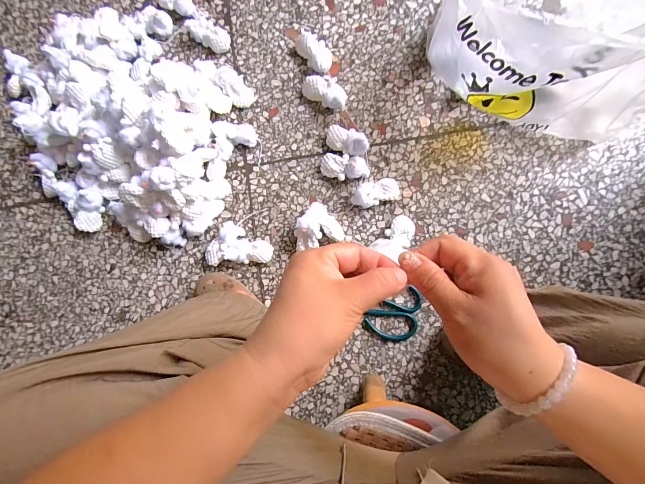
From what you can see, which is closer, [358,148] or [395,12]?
[358,148]

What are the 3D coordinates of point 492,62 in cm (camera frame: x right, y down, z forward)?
(24.2, -25.8, 46.0)

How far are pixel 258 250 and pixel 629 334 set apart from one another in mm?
513

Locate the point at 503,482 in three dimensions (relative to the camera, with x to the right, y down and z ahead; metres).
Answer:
(0.154, 0.205, 0.273)

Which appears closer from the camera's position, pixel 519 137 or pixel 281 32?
pixel 519 137

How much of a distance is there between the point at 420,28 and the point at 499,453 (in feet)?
2.354

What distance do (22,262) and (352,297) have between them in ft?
2.616

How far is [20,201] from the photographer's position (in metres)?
0.688

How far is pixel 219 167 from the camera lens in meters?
0.627

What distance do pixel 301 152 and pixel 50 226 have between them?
0.550m

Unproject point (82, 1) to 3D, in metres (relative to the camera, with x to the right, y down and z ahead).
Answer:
(-0.544, -0.545, 0.726)

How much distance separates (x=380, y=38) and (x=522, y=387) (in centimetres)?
68.0

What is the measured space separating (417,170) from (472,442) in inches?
17.74

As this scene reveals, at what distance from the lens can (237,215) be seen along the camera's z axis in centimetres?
63.6

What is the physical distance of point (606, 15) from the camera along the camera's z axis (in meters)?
0.622

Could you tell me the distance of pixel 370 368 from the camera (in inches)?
23.08

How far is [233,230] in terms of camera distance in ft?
2.018

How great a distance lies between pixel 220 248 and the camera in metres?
0.601

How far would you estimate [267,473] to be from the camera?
0.280 m

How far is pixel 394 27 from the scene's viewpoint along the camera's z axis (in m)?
0.651

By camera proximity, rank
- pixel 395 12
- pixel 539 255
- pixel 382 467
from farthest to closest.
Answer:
pixel 395 12 > pixel 539 255 > pixel 382 467

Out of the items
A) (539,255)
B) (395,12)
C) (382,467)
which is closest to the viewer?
(382,467)

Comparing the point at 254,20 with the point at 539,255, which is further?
the point at 254,20
